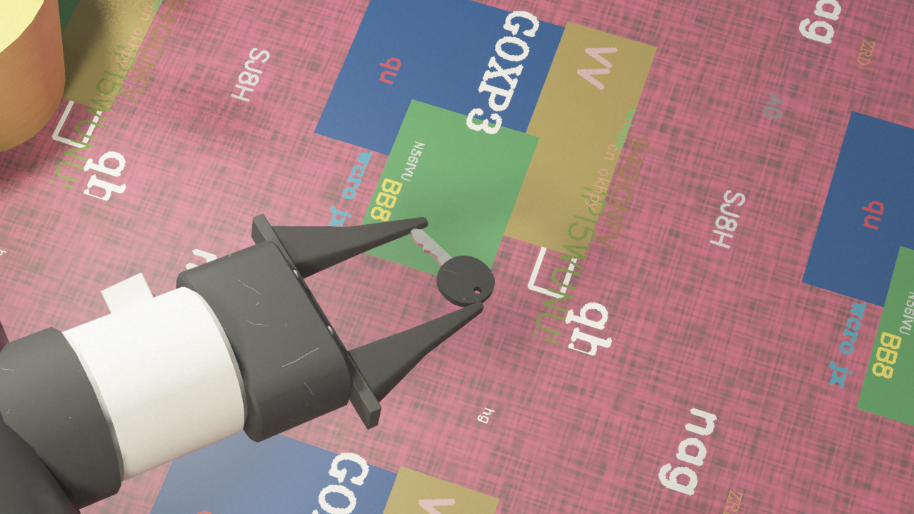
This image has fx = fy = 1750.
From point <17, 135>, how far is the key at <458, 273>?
Around 36.3cm.
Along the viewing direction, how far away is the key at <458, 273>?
Around 83.3cm.
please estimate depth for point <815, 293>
Around 103.0cm.
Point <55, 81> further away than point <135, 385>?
Yes.
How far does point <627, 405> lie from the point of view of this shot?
Around 100.4cm.
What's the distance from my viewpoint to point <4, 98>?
Around 100.8cm.
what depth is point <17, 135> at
Around 106.3cm.
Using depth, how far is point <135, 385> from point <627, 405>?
Around 35.4cm.
